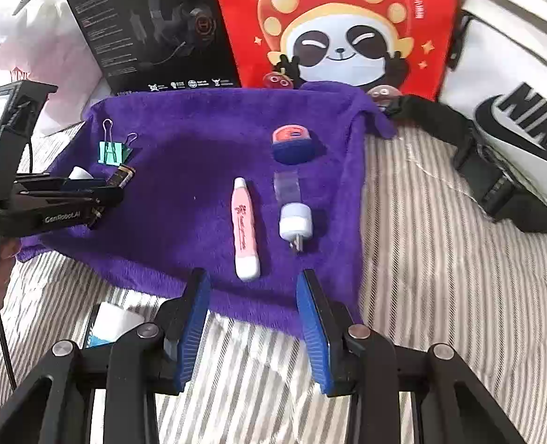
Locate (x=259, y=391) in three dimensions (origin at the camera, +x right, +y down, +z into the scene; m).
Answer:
(-0.007, 0.113, 0.167)

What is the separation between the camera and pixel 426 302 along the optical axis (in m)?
0.182

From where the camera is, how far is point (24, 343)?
191mm

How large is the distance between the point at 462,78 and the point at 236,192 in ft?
0.828

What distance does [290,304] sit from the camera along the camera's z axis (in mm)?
192

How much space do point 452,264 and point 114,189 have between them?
0.308m

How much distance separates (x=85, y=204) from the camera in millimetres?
185

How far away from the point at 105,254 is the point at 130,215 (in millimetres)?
65

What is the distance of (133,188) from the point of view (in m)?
0.266

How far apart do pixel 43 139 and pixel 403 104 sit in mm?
550

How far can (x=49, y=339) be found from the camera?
0.638 feet

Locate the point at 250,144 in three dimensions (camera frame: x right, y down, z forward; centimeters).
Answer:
(-2.2, -7.5, 27.3)

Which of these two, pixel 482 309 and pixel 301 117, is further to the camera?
pixel 301 117

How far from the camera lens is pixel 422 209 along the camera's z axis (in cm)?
22.1

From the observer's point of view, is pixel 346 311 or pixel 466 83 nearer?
pixel 346 311

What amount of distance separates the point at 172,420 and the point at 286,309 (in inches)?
4.69

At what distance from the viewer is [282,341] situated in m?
0.183

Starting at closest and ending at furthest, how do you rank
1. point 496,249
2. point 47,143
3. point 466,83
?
point 496,249
point 466,83
point 47,143

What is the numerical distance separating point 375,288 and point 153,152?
0.257 meters

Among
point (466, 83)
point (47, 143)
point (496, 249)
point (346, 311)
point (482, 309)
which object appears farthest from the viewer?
point (47, 143)

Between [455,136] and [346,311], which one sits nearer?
[346,311]

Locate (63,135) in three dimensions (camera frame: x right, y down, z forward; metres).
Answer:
(-0.342, -0.138, 0.362)

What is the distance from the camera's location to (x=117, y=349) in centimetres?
6.5
